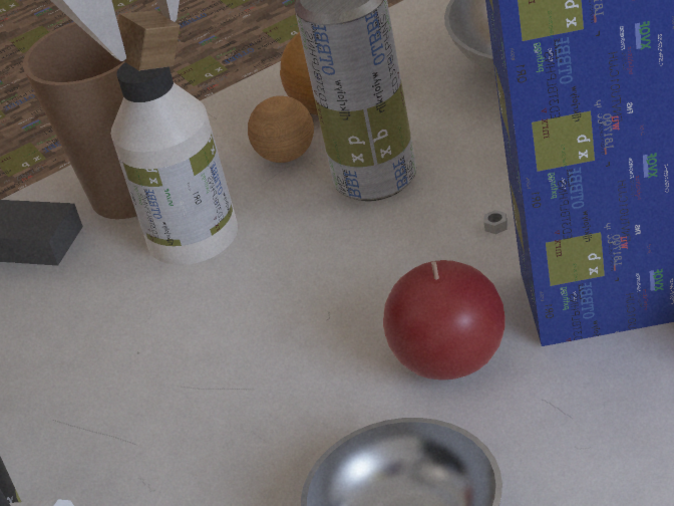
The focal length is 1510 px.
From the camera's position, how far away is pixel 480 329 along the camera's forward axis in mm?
763

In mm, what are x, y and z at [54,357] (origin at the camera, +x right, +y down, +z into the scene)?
(-163, 60, 866)

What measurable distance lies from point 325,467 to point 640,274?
0.19 meters

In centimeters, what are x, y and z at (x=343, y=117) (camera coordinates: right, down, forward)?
(0.4, -7.9, 88.5)

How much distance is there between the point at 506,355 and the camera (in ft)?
2.63

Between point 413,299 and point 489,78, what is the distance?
0.29 m

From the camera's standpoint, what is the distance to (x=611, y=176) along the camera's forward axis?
0.74 metres

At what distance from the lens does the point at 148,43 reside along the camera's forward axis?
2.484ft

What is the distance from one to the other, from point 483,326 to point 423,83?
0.30 m

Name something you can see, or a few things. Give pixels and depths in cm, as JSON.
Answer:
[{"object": "cube", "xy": [148, 39], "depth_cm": 75.6}, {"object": "block", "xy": [12, 231], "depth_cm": 93.5}, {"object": "bottle", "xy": [172, 168], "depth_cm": 86.6}]

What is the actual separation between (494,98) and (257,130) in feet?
0.53

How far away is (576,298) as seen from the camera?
0.78 meters

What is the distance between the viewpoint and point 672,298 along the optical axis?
2.588ft

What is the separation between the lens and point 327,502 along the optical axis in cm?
72.7

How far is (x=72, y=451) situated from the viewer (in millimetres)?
805
